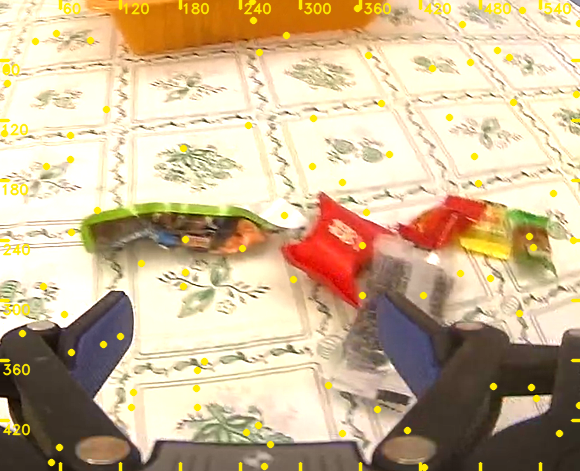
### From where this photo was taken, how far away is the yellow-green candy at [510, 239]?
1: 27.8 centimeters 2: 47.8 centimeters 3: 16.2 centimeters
1

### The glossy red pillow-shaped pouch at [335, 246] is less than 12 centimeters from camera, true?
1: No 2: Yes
1

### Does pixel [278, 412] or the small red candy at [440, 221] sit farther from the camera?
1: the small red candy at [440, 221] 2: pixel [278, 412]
1

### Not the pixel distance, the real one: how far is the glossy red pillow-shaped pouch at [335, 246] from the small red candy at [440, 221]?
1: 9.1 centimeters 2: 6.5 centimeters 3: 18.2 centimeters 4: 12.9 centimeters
2

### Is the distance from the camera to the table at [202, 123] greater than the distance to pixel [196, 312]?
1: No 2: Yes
2

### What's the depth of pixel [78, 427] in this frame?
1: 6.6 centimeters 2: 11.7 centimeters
1

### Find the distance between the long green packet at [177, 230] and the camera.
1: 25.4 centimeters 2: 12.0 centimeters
1

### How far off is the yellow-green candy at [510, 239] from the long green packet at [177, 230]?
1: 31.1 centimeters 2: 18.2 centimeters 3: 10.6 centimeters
2

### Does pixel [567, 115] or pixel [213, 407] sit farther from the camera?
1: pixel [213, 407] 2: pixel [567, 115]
2

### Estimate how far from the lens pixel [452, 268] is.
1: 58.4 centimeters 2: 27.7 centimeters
2

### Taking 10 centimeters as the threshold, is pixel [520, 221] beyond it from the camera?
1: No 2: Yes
2

